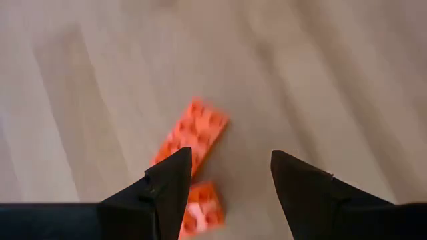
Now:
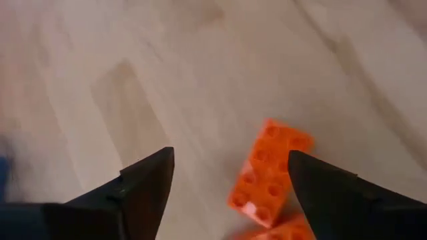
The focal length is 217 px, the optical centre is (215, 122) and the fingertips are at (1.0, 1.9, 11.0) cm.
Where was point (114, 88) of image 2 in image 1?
[59, 55]
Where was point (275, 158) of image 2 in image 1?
[196, 131]
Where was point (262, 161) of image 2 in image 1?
[186, 132]
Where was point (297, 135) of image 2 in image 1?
[215, 114]
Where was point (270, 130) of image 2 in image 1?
[195, 107]
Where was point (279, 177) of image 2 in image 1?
[197, 147]
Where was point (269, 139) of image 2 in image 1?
[194, 115]
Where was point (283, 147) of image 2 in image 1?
[204, 123]
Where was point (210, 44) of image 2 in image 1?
[160, 29]
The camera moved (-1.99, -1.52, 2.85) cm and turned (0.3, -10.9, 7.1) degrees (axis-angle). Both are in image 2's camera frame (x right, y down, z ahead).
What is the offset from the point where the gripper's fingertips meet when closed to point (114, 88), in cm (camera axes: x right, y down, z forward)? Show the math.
In image 1: (59, 55)
Lens distortion: small
Corrected for the turn = (59, 55) rotated by (-0.3, 10.9, -7.1) degrees = (109, 79)
Shift in y = 79 - 88 = -9 px, too small to triangulate
Depth ≈ 20.1 cm
Right of the camera = (x - centre x) · depth / focal length = (114 - 215) · 20.1 / 217 = -9.4 cm
Down from the camera = (y - centre y) · depth / focal length = (88 - 122) · 20.1 / 217 = -3.1 cm
Offset = (right, down, depth) - fingertips = (-9.4, -3.1, 20.1) - (1.0, 1.9, 11.0) = (-10.4, -5.0, 9.1) cm
Between the fingers? no
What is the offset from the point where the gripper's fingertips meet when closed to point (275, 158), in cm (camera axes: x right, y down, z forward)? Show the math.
In image 1: (196, 131)
Lens distortion: small
Corrected for the turn = (196, 131) rotated by (-0.3, 10.9, -7.1) degrees = (239, 132)
Shift in x = 239 - 275 = -36 px
Pixels from centre = 239 - 215 = 24 px
Depth = (focal length · move right - pixels from centre · move ahead) / shift = (217 · (-1.99) - 24 · 2.85) / (-36) = (-431.83 - 68.4) / (-36) = -500.23 / (-36) = 13.9 cm
Right of the camera = (x - centre x) · depth / focal length = (275 - 215) · 13.9 / 217 = 3.8 cm
Down from the camera = (y - centre y) · depth / focal length = (158 - 122) · 13.9 / 217 = 2.3 cm
Offset = (right, down, depth) - fingertips = (3.8, 2.3, 13.9) - (1.0, 1.9, 11.0) = (2.8, 0.4, 2.9) cm
Between the fingers? no
